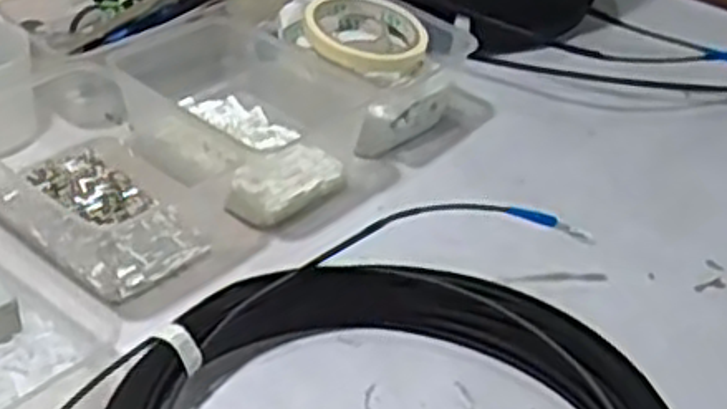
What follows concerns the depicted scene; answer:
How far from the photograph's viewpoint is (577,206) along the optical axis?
71.2 cm

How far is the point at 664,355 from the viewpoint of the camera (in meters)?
0.601

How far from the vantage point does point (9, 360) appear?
0.559 meters

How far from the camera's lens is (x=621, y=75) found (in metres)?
0.853

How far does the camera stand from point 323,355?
0.593 metres

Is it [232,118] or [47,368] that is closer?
[47,368]

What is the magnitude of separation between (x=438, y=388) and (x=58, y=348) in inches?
8.34

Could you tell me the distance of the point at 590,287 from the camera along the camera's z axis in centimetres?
65.2

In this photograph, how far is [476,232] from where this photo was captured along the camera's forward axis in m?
0.668

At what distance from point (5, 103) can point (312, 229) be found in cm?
24.0

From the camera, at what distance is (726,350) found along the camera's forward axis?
2.031ft

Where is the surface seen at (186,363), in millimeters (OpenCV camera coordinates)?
(-93, 83, 533)

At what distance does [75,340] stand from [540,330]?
0.257 meters

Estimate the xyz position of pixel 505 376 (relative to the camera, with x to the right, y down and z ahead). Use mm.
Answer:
(78, 95, 578)

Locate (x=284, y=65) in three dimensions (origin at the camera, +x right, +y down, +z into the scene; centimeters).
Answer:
(-6.1, -10.7, 77.1)

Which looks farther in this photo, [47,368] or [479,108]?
[479,108]

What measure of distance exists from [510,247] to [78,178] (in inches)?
11.58

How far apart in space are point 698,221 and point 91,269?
40.2cm

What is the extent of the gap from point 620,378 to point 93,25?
49.3cm

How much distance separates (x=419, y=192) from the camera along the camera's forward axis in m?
0.718
